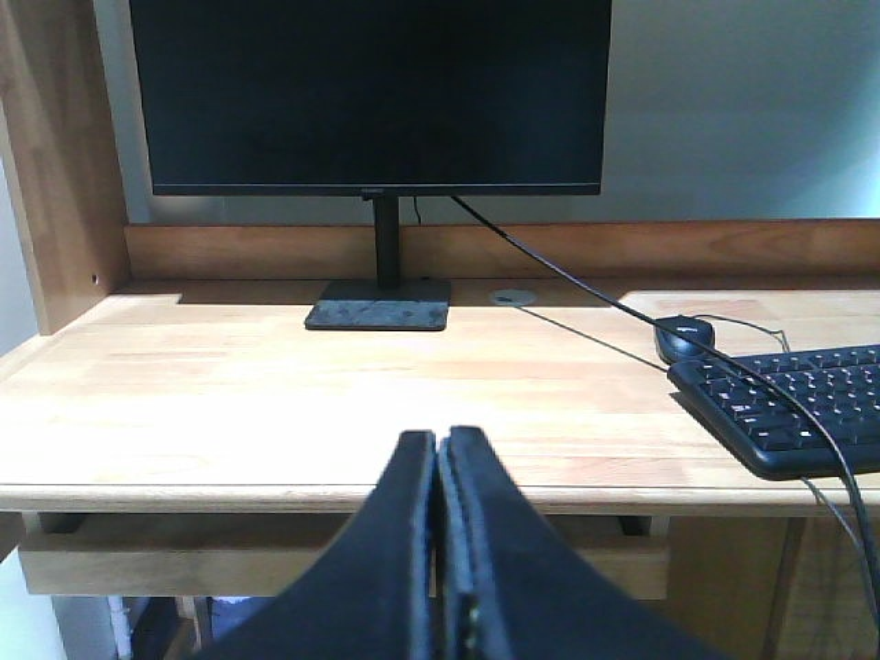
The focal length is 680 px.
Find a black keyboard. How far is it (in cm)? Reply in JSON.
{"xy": [791, 406], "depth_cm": 56.8}
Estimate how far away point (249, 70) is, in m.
0.78
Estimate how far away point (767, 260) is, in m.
0.99
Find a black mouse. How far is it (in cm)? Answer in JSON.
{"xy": [684, 337], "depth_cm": 67.4}
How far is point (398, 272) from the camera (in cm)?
94.4
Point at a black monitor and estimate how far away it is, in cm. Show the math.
Pixel: (371, 90)
Endpoints: (150, 165), (601, 165)
Size in the image = 601 - 150 = 451 px
Physical size ~ 52.9 cm
Distance = focal length * physical size / size in the image = 680 * 52.9 / 451 = 79.8 cm
